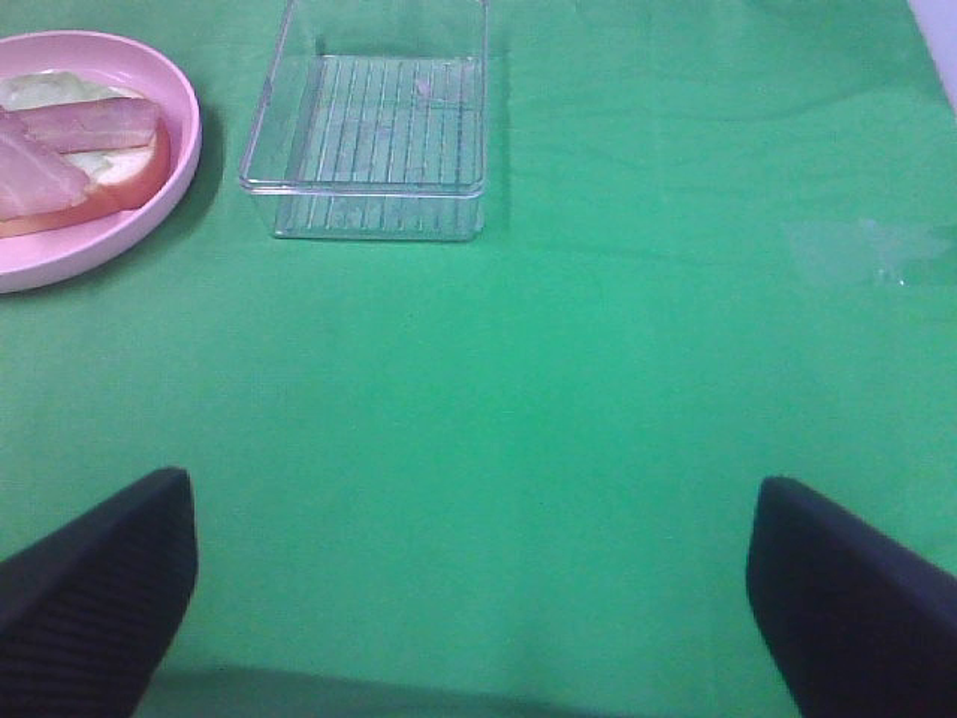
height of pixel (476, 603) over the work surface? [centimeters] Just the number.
0.0
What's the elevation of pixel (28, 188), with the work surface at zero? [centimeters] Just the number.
2.5
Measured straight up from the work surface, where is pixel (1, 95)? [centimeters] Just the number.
2.5
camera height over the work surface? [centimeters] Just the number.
32.2
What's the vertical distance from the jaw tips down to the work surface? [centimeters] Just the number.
20.5
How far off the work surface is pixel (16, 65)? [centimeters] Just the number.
2.1
